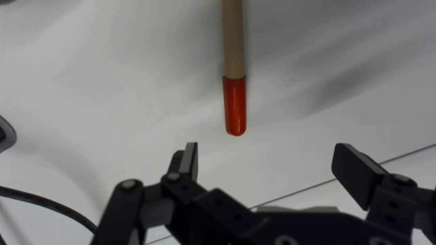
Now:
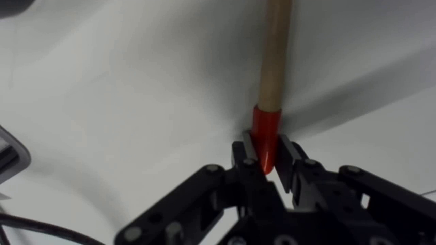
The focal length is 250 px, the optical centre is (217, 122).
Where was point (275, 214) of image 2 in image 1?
on the gripper
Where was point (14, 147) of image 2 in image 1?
[2, 127]
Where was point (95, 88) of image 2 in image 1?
[79, 73]
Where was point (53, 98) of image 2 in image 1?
[40, 82]
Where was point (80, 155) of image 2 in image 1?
[64, 134]
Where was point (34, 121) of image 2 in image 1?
[21, 103]
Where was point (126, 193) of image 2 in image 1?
[105, 171]
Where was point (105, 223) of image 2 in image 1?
[86, 200]
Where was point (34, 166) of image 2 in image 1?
[19, 145]
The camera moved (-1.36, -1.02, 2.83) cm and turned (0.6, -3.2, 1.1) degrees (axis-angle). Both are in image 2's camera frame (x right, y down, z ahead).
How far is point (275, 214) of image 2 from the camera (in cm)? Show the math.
Same point in image 1: it moves with the camera, so can't triangulate
Depth ≈ 8.6 cm
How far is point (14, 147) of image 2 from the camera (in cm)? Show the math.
Same point in image 1: (2, 127)
Lens distortion: small
Without the rotation = (2, 127) rotated by (-0.6, 3.2, -1.1) degrees = (25, 133)
Shift in y = 133 - 147 = -14 px
Pixels from centre = 133 - 122 = 11 px
Depth = (focal length · move down - pixels from centre · move ahead) / shift = (250 · (-1.02) - 11 · 2.83) / (-14) = (-255 - 31.13) / (-14) = -286.13 / (-14) = 20.4 cm
